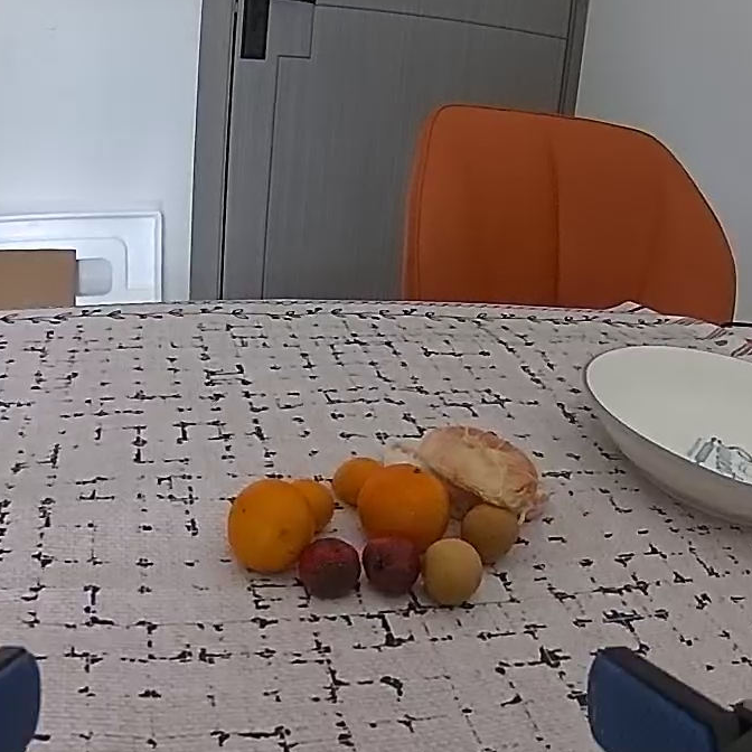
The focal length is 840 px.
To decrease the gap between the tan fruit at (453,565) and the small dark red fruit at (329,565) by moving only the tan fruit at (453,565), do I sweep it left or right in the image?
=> Left
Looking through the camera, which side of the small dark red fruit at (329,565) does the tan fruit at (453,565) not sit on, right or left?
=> Left
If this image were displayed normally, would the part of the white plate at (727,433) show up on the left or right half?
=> Right
